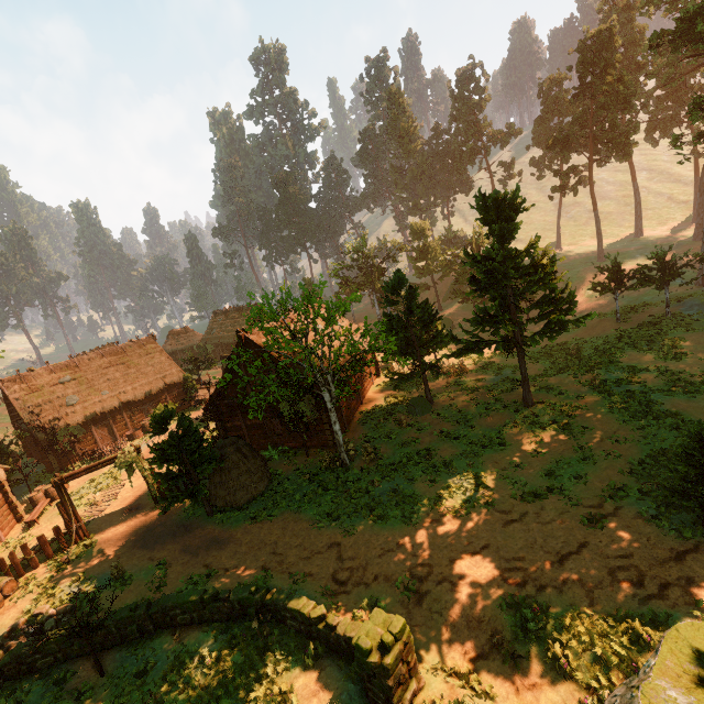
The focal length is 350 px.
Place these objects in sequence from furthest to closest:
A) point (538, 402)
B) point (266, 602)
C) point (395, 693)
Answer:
1. point (538, 402)
2. point (266, 602)
3. point (395, 693)

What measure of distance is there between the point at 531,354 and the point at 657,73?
121 ft

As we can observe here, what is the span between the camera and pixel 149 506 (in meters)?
19.8

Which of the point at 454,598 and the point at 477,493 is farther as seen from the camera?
the point at 477,493

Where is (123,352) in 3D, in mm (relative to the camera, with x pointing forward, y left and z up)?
(34875, 22614, -54)

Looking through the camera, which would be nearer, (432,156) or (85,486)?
(85,486)

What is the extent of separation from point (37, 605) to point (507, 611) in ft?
58.8

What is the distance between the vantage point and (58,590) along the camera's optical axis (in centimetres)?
1481

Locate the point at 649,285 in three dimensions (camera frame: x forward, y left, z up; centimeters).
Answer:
(2583, -2183, 488)

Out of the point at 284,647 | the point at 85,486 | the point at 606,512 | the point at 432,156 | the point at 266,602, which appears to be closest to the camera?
the point at 284,647

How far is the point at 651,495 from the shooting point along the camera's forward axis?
12273 mm

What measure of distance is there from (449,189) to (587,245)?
24.6 m

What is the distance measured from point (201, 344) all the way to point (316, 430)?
4527 cm

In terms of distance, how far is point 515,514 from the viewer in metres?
13.4

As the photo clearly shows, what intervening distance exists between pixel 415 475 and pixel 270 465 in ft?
28.7

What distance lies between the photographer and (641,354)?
855 inches

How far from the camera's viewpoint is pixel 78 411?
1152 inches

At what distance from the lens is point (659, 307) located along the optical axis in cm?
2867

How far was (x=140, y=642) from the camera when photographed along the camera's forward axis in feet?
39.3

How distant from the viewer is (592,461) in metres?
14.5

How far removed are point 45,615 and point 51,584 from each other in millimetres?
2505

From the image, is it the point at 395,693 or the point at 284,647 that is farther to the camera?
the point at 284,647

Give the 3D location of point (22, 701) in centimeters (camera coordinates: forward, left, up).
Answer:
(1066, 997, -1057)
